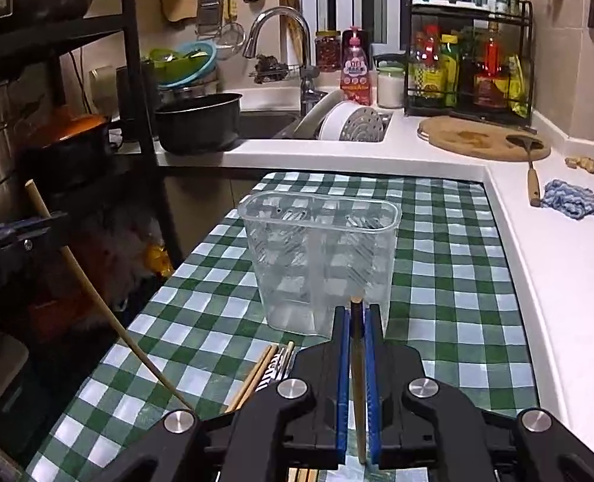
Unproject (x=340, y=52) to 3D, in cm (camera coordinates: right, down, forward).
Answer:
(13.5, -66.4, 116.0)

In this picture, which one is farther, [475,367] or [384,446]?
[475,367]

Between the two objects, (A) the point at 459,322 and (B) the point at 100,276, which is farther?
(B) the point at 100,276

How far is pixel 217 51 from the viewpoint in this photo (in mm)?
1219

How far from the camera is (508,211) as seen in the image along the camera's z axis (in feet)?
1.609

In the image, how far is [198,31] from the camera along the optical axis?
4.081ft

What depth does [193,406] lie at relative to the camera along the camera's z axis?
0.332 m

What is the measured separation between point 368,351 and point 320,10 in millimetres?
1433

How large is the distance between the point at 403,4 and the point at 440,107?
0.445 meters

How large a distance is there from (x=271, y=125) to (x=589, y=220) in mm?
894

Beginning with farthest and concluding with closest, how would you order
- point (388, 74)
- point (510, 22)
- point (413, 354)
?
point (388, 74) → point (510, 22) → point (413, 354)

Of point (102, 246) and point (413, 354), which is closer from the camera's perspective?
point (413, 354)

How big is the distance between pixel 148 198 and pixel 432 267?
2.550 ft

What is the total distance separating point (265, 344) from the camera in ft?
1.310

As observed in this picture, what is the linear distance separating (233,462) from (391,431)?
0.111 ft

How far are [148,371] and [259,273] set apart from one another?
0.568 ft

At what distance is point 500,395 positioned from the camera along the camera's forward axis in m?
0.295

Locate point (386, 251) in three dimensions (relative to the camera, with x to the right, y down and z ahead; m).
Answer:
(0.080, 0.010, 0.317)

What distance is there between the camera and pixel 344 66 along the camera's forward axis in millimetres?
1104

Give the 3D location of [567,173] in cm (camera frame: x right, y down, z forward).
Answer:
(56.6, -14.2, 60.7)

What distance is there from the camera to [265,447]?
0.063 meters

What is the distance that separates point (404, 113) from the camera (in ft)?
3.513

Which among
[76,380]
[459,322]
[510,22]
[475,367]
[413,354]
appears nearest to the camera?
[413,354]
